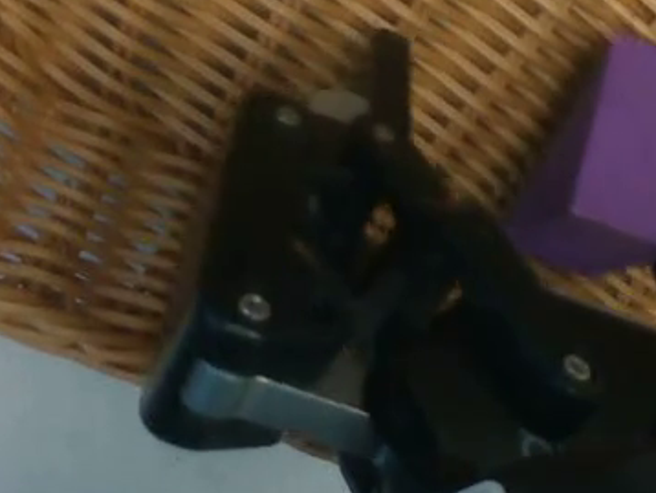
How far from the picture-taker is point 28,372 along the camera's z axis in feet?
1.051

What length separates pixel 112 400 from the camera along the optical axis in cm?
32.9

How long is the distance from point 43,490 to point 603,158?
0.207 meters

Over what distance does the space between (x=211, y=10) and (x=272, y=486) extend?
0.534ft

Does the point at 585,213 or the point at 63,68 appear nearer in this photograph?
the point at 585,213

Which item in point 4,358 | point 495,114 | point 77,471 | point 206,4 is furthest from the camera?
point 77,471

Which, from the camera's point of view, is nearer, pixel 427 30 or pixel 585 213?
pixel 585 213

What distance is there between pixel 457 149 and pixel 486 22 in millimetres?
33

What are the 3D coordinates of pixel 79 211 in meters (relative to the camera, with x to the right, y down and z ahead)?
(-0.057, -0.008, 0.259)

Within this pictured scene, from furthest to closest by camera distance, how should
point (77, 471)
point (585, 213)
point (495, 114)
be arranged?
1. point (77, 471)
2. point (495, 114)
3. point (585, 213)

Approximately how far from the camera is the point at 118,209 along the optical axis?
264 mm

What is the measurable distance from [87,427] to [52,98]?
11.3 cm

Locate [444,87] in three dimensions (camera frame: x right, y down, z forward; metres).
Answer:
(0.028, -0.039, 0.273)

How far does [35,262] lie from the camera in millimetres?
247

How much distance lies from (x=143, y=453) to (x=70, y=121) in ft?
0.391

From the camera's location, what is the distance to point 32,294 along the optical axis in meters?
0.242

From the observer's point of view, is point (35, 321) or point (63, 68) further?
point (63, 68)

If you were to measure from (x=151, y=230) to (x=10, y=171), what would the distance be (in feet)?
0.112

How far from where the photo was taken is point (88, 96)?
265mm

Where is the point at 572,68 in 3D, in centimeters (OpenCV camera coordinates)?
(6.0, -4.4, 27.5)

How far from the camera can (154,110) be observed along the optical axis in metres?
0.271

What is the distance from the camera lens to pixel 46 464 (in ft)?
1.117

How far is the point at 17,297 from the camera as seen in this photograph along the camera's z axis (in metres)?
0.239
